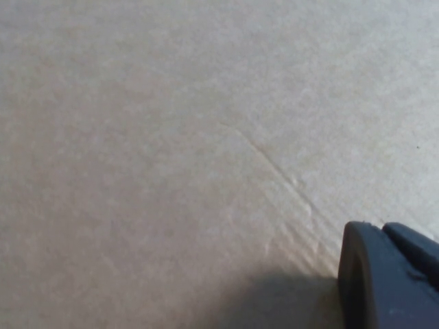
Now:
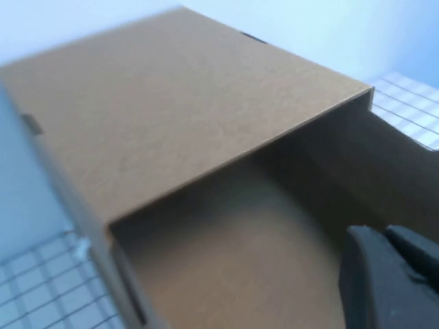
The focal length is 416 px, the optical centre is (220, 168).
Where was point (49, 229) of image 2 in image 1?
out of view
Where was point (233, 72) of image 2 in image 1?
[359, 50]
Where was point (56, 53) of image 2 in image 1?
out of view
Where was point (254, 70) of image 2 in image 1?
[405, 55]
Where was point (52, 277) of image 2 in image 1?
out of view
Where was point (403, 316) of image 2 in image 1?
on the gripper
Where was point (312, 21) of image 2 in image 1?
out of view
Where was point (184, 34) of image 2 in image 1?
out of view
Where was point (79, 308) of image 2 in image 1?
out of view
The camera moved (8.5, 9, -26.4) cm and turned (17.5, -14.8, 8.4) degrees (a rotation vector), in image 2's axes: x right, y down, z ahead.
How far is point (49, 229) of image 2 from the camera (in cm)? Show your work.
In image 1: out of view, so can't triangulate
Depth by eye ≈ 69.2 cm
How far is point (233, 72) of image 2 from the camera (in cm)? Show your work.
In image 1: (359, 50)
Lens distortion: small
Corrected for the turn = (359, 50) rotated by (-17.5, 14.8, -8.4) degrees = (471, 146)
Disparity in x = 471 − 233 = 238 px
Pixels from centre = 471 − 220 = 251 px
Depth = (focal length × move right − pixels from centre × move ahead) / disparity = (416 × 8.5 − 251 × (-26.4)) / 238 = (3536 − (-6626.4)) / 238 = 10162.4 / 238 = 42.7 cm
